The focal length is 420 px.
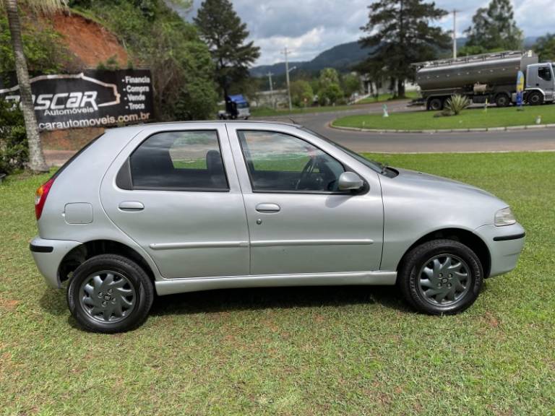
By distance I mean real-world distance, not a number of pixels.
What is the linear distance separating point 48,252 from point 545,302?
4168 millimetres

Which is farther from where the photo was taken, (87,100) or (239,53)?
(239,53)

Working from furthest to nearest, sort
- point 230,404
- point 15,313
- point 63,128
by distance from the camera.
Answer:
point 63,128
point 15,313
point 230,404

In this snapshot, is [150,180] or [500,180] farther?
[500,180]

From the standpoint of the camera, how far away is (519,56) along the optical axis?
28.2 meters

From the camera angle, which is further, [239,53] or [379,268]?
[239,53]

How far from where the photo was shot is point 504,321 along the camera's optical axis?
3.37 metres

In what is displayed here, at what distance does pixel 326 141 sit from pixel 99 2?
30.3m

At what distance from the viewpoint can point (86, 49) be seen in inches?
853

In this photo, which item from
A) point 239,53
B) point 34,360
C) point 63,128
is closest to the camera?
point 34,360

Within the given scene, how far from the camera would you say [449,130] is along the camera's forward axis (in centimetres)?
1881

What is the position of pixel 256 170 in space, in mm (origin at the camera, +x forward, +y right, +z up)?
(3420, -168, 310)

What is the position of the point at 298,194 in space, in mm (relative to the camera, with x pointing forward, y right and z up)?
(3311, 163, 106)

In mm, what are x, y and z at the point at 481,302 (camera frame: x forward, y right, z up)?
(3674, 1793, -835)

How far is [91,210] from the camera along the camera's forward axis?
324cm

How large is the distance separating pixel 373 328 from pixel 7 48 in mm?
18242

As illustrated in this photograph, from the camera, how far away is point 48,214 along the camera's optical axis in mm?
3277

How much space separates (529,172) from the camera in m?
9.00

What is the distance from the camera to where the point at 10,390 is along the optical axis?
277cm

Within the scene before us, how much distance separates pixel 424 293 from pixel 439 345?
49cm

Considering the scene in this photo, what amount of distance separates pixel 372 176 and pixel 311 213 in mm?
599

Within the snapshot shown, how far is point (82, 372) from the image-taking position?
294 centimetres

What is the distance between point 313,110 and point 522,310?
52.3m
